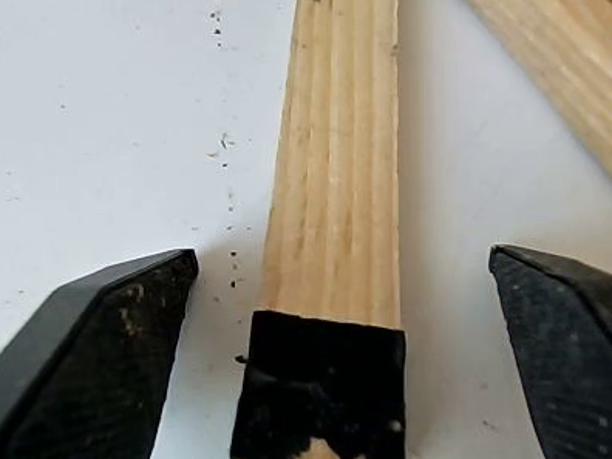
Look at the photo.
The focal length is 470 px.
what depth is the spot at pixel (359, 119) at
A) 17 centimeters B) 11 centimeters
B) 11 centimeters

Where along the depth axis is the spot at pixel (149, 430), counting from the camera?
A) 8 centimeters B) 25 centimeters C) 14 centimeters D) 4 centimeters
A) 8 centimeters

Which is closest to the camera between the spot at pixel (510, 458) and the spot at pixel (166, 144)?
A) the spot at pixel (510, 458) B) the spot at pixel (166, 144)
A) the spot at pixel (510, 458)

